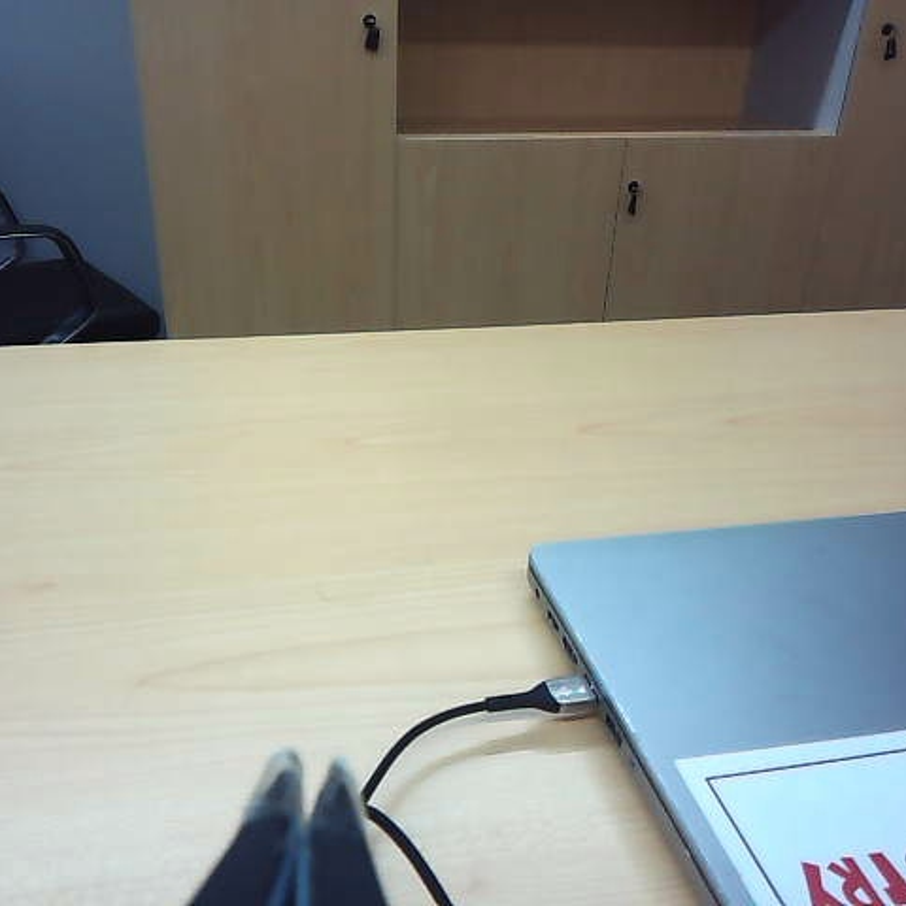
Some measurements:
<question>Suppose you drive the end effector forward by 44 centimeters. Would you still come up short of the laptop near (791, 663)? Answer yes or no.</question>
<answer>no</answer>
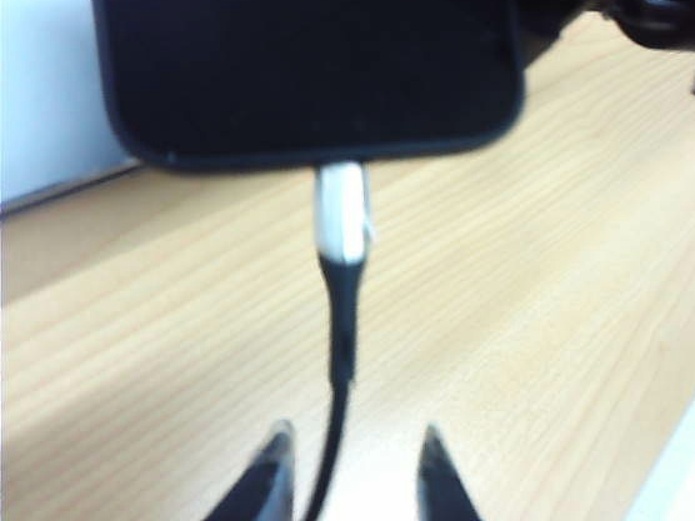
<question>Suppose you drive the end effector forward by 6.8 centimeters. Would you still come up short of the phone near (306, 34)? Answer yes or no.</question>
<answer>no</answer>
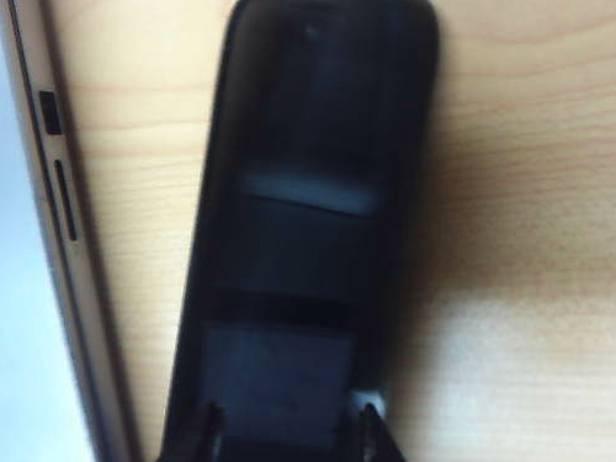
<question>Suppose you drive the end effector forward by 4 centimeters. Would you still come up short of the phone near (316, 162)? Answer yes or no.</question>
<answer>yes</answer>
